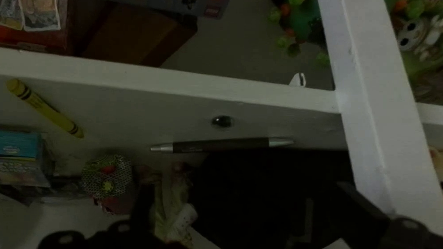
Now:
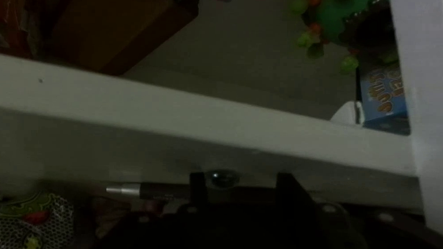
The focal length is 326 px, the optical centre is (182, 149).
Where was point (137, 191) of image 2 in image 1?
[171, 148]
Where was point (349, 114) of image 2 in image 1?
[296, 80]
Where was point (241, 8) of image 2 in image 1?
[230, 22]
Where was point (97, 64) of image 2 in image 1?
hidden
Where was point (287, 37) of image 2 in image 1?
[270, 41]
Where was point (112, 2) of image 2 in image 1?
[130, 28]
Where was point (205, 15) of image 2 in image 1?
[203, 31]
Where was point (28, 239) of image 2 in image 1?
[104, 183]
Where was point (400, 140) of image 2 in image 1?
[328, 93]
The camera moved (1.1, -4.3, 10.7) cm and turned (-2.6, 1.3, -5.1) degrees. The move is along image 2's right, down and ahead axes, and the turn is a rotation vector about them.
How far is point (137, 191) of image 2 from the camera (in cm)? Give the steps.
Match in image 1: (171, 148)
Lens distortion: small
Corrected for the turn = (171, 148) rotated by (2.6, -1.3, 5.1) degrees = (164, 132)
Parallax in y = 132 - 191 = -59 px
Pixels from centre = 132 - 149 = -17 px
Depth = (focal length * move down - pixels from centre * move ahead) / parallax = (326 * (-4.3) - (-17) * 10.7) / (-59) = (-1401.8 - (-181.9)) / (-59) = -1219.9 / (-59) = 20.7 cm
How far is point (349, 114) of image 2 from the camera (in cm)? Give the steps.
Match in image 1: (296, 80)
Lens distortion: small
Corrected for the turn = (296, 80) rotated by (2.6, -1.3, 5.1) degrees = (295, 75)
Parallax in x = 295 - 349 = -54 px
Pixels from centre = 295 - 182 = 113 px
Depth = (focal length * move right - pixels from centre * move ahead) / parallax = (326 * 1.1 - 113 * 10.7) / (-54) = (358.6 - 1209.1) / (-54) = -850.5 / (-54) = 15.8 cm
